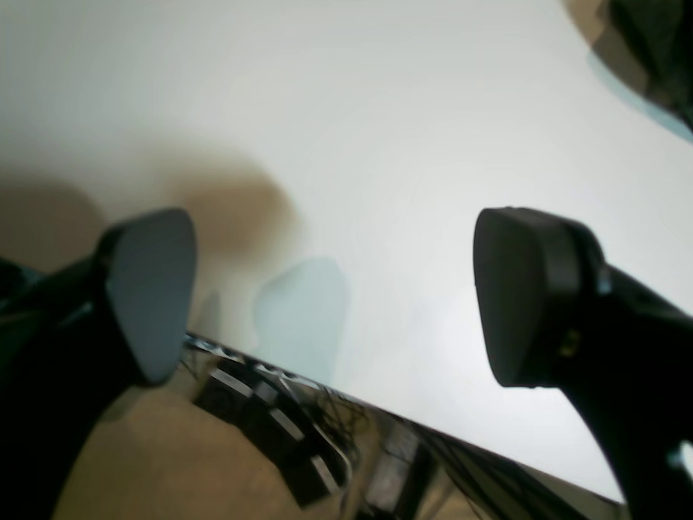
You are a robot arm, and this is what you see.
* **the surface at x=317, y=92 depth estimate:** 18 centimeters.
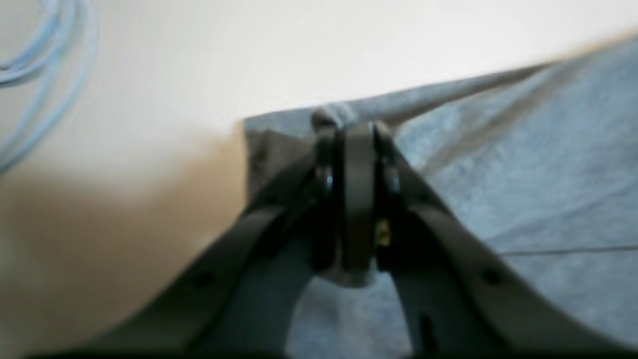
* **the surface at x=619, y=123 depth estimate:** 16 centimeters.
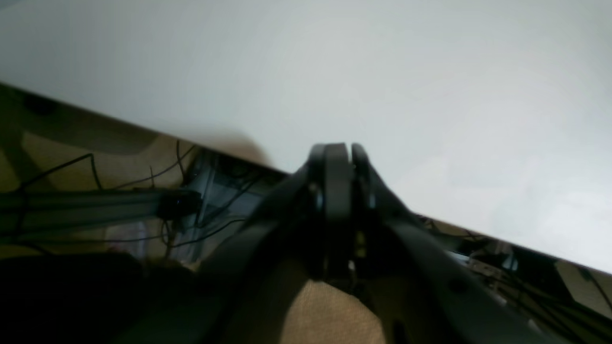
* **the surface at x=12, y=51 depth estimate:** 19 centimeters.
